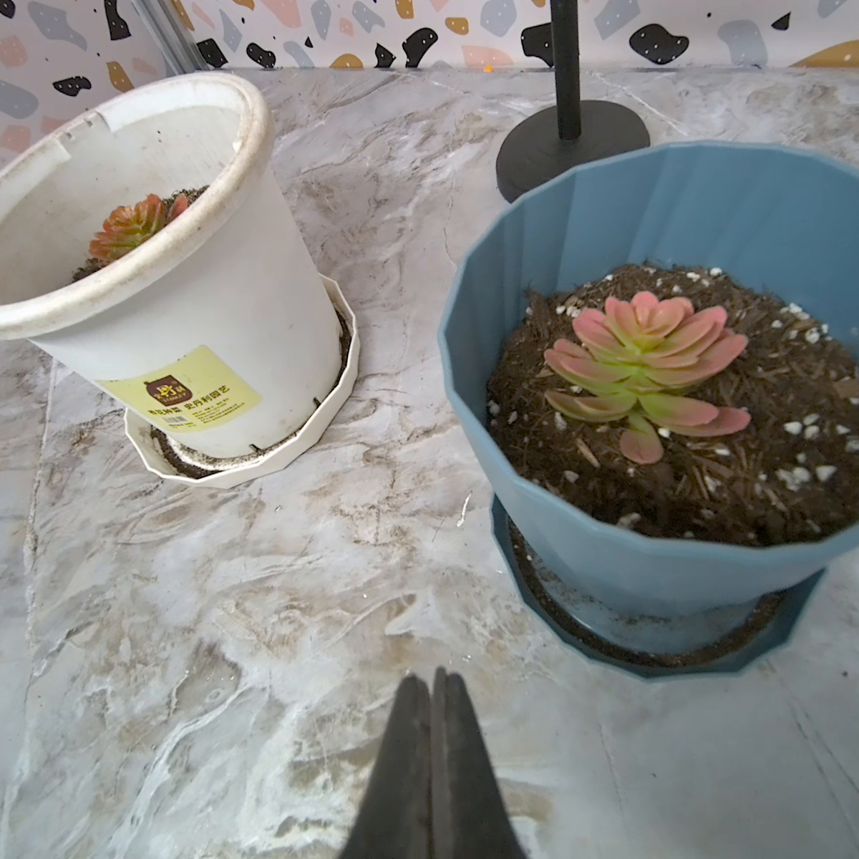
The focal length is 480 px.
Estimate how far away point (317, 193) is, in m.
0.433
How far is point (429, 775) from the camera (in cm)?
7.1
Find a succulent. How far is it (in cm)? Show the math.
Pixel: (131, 225)
Edge pixels: (89, 253), (165, 200)
Size in pixels = sqrt((165 - 89)**2 + (253 - 200)**2) = 93 px
Physical size ~ 4.5 cm
Depth = focal length * physical size / size in pixels = 480 * 4.5 / 93 = 23.2 cm
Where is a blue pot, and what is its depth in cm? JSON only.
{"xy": [813, 234], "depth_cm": 15.6}
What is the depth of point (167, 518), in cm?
29.5
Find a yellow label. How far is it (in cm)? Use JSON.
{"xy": [193, 395], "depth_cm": 22.6}
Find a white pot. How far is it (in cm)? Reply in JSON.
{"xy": [202, 326], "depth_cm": 20.6}
